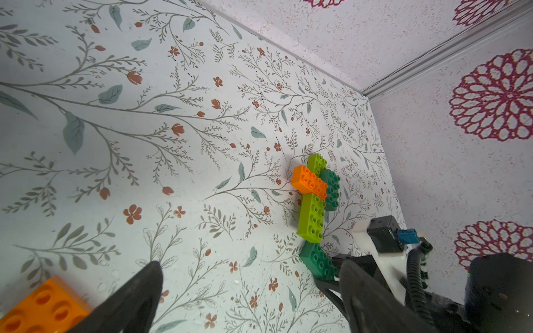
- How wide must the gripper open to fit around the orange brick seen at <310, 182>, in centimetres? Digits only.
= 3.7
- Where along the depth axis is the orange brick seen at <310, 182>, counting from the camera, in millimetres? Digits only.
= 303
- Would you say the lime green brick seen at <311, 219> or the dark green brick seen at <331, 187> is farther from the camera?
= dark green brick
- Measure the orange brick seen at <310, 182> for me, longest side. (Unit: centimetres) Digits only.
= 7.1
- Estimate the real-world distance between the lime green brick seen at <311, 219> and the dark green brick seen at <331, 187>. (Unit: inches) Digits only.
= 3.1
